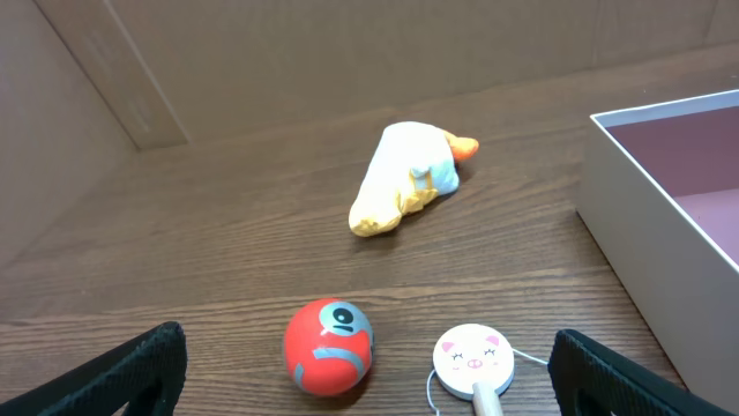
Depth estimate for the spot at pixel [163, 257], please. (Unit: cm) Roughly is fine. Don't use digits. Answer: Forty-two centimetres.
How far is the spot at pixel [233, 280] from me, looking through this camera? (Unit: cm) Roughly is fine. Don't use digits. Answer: Thirty-six centimetres.
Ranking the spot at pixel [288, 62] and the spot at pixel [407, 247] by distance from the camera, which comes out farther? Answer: The spot at pixel [288, 62].
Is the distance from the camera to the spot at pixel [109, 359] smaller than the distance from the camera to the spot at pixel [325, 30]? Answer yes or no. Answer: Yes.
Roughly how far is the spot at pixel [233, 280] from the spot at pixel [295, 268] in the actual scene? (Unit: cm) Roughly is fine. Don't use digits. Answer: Six centimetres.
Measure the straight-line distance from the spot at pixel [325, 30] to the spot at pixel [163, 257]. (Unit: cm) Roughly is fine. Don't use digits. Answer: Thirty-seven centimetres.
